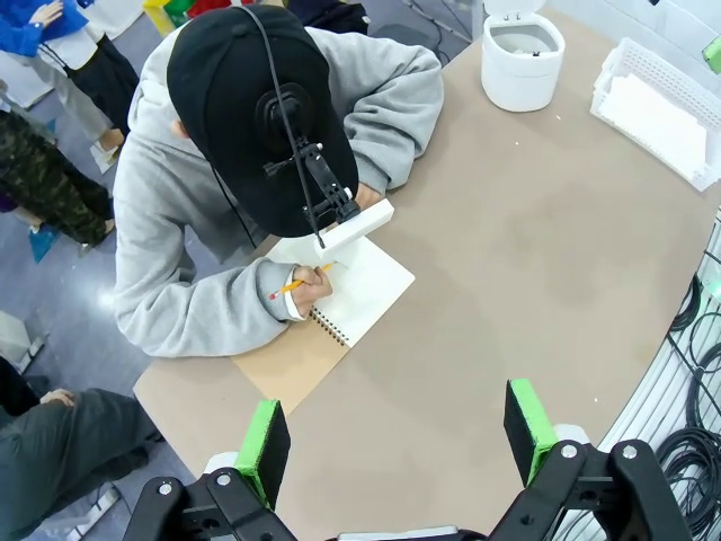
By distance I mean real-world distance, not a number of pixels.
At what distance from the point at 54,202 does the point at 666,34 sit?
2630 mm

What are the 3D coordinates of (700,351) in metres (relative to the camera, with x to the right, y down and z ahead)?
(0.667, 0.146, 0.589)

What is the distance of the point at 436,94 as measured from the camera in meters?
0.652

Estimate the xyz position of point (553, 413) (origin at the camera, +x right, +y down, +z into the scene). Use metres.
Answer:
(0.267, 0.188, 0.498)

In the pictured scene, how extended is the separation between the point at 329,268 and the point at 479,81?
456 mm

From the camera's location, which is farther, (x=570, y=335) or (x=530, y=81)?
(x=530, y=81)

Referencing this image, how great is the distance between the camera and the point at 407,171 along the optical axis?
24.51 inches

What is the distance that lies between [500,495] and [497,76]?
0.646 m

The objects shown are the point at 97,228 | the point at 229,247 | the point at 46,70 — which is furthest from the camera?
the point at 97,228

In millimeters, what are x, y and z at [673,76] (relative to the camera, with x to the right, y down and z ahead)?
(626, -400, 567)

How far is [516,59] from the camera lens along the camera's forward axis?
21.30 inches

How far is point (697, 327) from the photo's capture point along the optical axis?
1.979 ft

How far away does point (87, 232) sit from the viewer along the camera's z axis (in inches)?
68.72

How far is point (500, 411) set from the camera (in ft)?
1.681

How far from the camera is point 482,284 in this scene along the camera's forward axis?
0.573 m

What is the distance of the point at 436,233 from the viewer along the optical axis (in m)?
0.609

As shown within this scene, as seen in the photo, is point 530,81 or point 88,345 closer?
point 530,81

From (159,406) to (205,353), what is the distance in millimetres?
140

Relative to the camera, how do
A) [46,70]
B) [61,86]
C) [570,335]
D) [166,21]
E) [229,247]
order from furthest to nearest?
[166,21]
[61,86]
[46,70]
[229,247]
[570,335]

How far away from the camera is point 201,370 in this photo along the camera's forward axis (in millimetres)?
605

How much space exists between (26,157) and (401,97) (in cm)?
155.1

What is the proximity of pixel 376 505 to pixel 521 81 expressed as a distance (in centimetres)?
68.5

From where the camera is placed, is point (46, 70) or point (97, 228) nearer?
point (46, 70)
